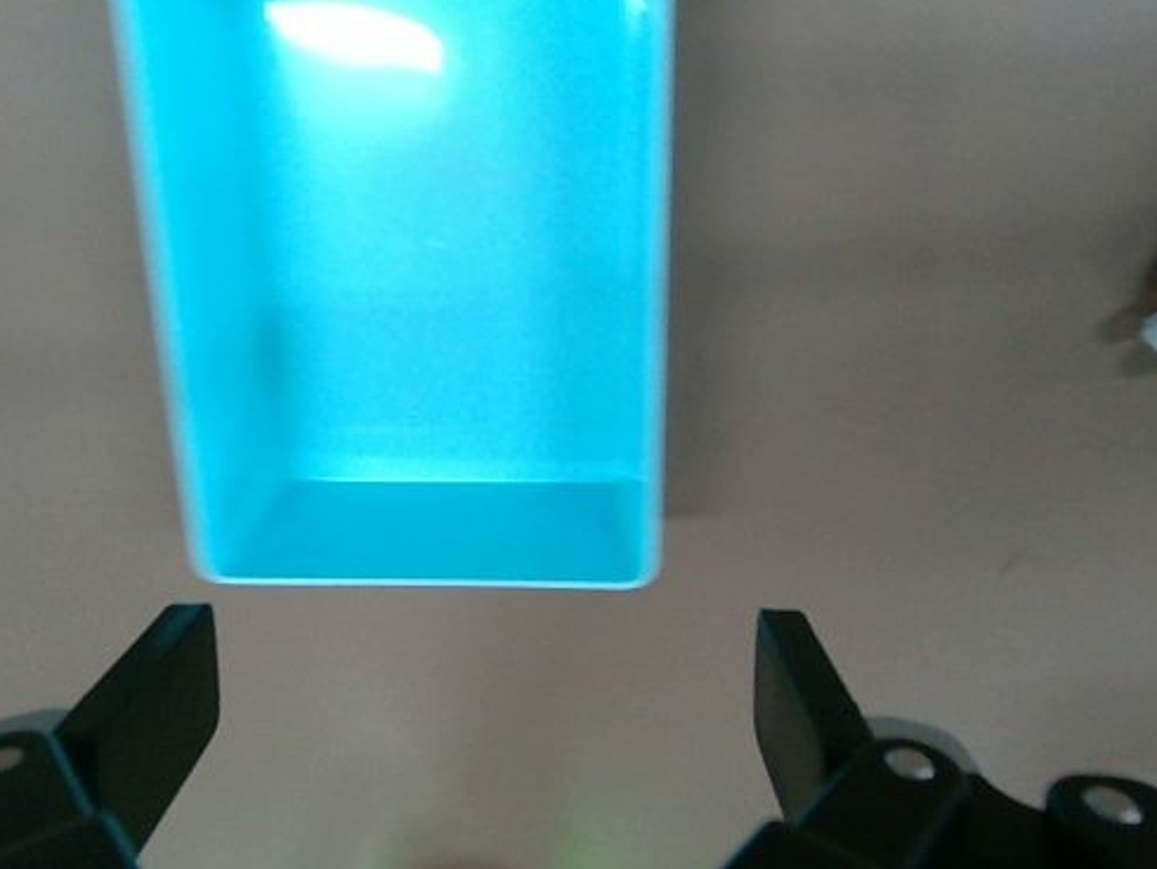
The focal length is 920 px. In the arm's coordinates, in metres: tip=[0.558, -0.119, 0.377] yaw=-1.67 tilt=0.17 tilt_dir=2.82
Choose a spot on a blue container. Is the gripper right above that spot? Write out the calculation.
Blue container: at (402, 140)
Where the gripper would land: (549, 256)
Error right in the picture ~ -0.082 m
Error up in the picture ~ 0.068 m
Picture right, in the arm's axes = (cos(yaw), sin(yaw)) = (cos(-1.67), sin(-1.67)) = (-0.099, -0.995)
Picture up, in the arm's axes = (-sin(yaw), cos(yaw)) = (0.995, -0.099)
Move = error right * picture right + error up * picture up = -0.082 * (-0.099, -0.995) + 0.068 * (0.995, -0.099) = (0.076, 0.075) m
New position = tip + move = (0.558, -0.119) + (0.076, 0.075) = (0.634, -0.044) m
Length of the move = sqrt(0.076**2 + 0.075**2) = 0.107 m
Lined up (within 0.02 m)? 0.107 >= 0.02, so no
